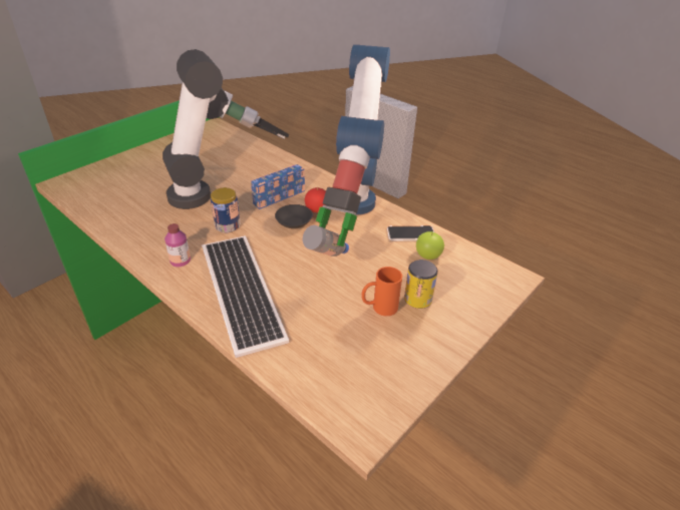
Operator: More than 200 centimetres between the camera and point [253, 335]?
Robot: No.
Operator: More than 90 centimetres between the camera and the can at [420, 284]?
Robot: Yes.
Operator: More than 200 centimetres between the camera and the jar at [225, 209]?
Robot: No.
Operator: More than 210 centimetres between the camera and the mug at [385, 292]?
Robot: No.
Operator: More than 100 centimetres between the camera and the bowl at [293, 215]?
Robot: Yes.
